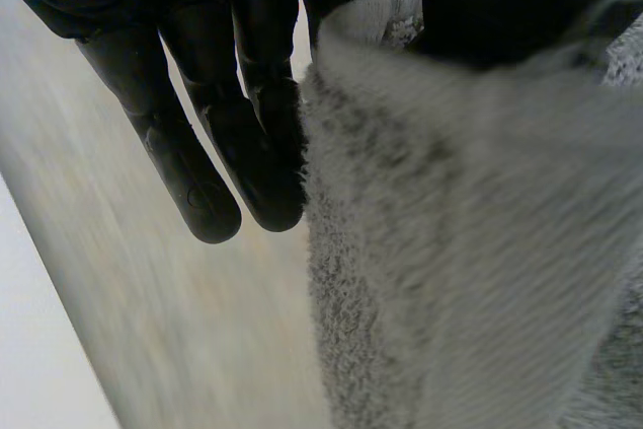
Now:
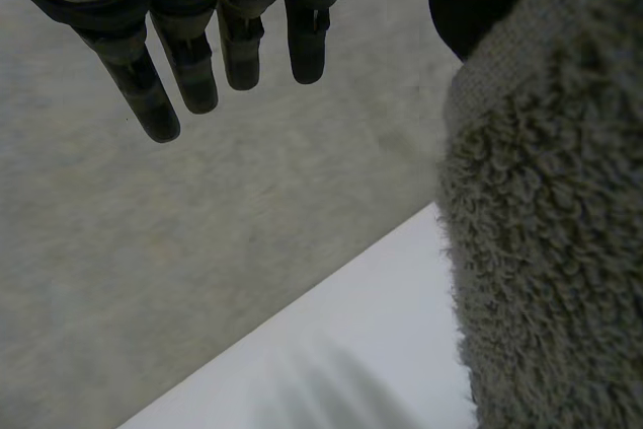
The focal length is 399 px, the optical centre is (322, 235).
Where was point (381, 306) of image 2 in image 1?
out of view
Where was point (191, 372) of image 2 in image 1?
out of view
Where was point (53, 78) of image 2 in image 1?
[289, 294]
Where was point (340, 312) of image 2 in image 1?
out of view
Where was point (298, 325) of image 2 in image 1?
out of view
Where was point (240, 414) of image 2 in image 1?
out of view
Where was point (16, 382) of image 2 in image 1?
out of view
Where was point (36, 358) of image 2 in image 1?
out of view
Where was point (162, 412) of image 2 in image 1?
out of view
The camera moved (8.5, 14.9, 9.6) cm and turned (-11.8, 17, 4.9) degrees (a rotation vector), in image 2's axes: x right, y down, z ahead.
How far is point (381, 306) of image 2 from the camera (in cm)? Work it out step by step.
In image 1: out of view, so can't triangulate
Estimated depth: about 43.9 cm
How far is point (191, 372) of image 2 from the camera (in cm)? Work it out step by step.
In image 1: out of view, so can't triangulate
Estimated depth: about 50.3 cm
